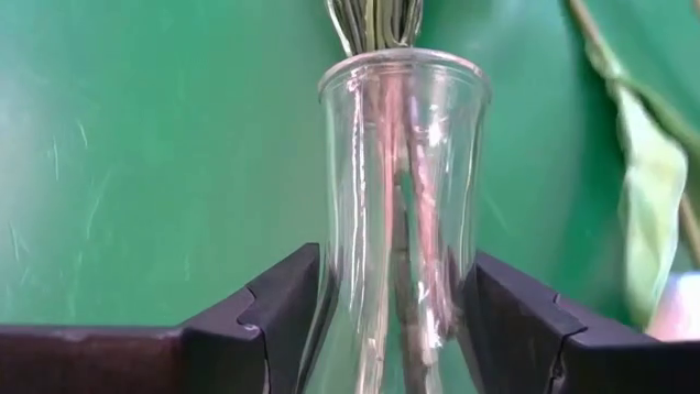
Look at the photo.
relative depth pixel (109,187) wrt pixel (527,277) (mm)	87
pixel (548,271) depth value (mm)	130
pixel (218,207) z distance from camera (mm)	156
